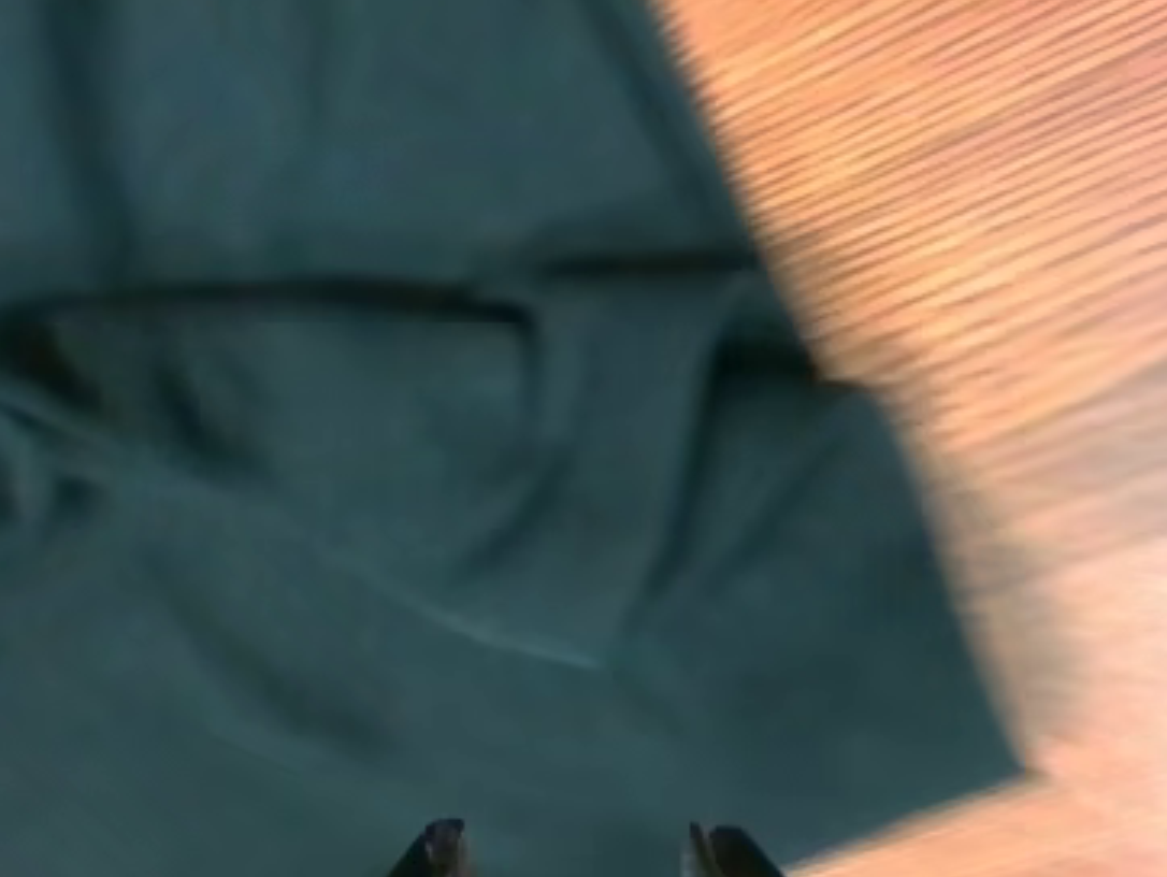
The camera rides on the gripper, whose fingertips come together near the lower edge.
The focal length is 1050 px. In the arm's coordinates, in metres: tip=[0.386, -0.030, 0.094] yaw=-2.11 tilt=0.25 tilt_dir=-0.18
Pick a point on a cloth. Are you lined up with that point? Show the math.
Cloth: pixel (243, 488)
Where the gripper would land: (655, 569)
Gap right in the image ≈ -0.080 m
Gap up in the image ≈ 0.013 m
Image right, in the arm's axes = (cos(yaw), sin(yaw)) = (cos(-2.11), sin(-2.11)) = (-0.513, -0.858)
Image up, in the arm's axes = (-sin(yaw), cos(yaw)) = (0.858, -0.513)
Move = gap right * image right + gap up * image up = -0.080 * (-0.513, -0.858) + 0.013 * (0.858, -0.513) = (0.052, 0.062) m
New position = tip + move = (0.386, -0.030) + (0.052, 0.062) = (0.438, 0.032) m
Length of the move = sqrt(0.052^2 + 0.062^2) = 0.081 m
Lined up (within 0.02 m)? 0.081 >= 0.02, so no
